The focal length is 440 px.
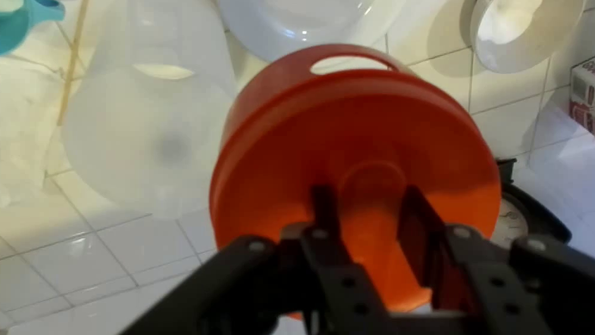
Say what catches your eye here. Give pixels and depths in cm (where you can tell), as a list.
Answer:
- uncovered jar (150, 123)
- red lid (275, 159): 15.7 cm

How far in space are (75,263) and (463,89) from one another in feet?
2.026

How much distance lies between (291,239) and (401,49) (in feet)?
1.505

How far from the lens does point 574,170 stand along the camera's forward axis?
2.466 feet

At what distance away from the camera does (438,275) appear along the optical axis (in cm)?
13.1

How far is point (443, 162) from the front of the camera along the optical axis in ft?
0.548

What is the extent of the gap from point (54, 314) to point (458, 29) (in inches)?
29.66

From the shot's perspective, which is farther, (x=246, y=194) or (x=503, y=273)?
(x=246, y=194)

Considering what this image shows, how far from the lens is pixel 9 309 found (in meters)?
0.690

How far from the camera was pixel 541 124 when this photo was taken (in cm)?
68.0

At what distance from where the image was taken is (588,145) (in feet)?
2.408

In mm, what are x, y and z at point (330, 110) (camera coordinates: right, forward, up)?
(11, 151, 20)

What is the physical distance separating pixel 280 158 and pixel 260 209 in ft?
0.074

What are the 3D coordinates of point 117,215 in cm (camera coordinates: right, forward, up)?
(-25.4, 61.1, -6.8)

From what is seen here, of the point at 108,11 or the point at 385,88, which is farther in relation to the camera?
the point at 108,11

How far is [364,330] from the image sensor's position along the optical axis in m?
0.082

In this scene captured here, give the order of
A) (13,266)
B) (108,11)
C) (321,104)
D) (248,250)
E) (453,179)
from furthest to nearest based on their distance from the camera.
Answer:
(13,266)
(108,11)
(453,179)
(321,104)
(248,250)

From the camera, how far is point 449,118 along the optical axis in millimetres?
159
